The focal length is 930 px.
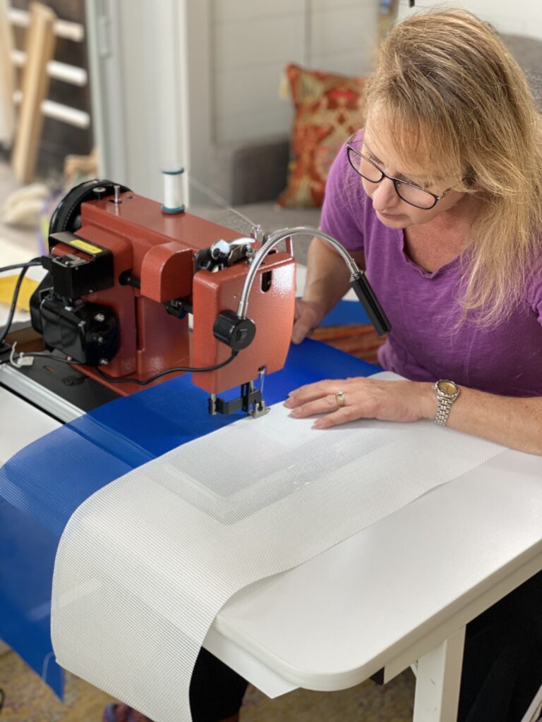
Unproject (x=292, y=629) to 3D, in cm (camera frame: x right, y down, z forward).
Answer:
(2, 29, 101)

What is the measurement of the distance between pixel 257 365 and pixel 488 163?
43cm

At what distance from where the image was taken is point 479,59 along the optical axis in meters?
1.25

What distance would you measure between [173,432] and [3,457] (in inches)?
9.5

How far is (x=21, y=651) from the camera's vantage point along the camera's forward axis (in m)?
1.58

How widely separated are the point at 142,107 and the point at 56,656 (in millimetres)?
2767

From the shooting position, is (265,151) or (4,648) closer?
(4,648)

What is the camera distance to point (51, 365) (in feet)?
5.00

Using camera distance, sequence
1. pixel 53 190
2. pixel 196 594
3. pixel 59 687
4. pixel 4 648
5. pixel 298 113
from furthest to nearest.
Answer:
pixel 53 190 > pixel 298 113 > pixel 4 648 > pixel 59 687 > pixel 196 594

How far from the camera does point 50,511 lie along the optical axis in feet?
3.97

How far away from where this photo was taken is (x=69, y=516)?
1.20 meters

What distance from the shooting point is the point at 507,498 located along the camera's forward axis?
1.24m

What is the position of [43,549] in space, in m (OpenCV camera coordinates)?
(-0.40, 0.33, 1.62)

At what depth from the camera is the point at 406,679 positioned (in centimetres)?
197

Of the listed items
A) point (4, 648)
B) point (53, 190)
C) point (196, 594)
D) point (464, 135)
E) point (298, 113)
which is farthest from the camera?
point (53, 190)

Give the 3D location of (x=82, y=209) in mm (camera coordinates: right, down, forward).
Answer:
(-294, -236, 1446)

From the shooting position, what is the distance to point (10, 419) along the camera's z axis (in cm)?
141

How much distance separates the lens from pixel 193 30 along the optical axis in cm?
340

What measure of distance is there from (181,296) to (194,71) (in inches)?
93.3

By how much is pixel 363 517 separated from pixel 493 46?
2.18ft

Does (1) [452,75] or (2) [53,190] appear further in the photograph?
(2) [53,190]

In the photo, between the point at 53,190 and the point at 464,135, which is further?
the point at 53,190

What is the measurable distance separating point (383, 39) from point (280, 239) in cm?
39
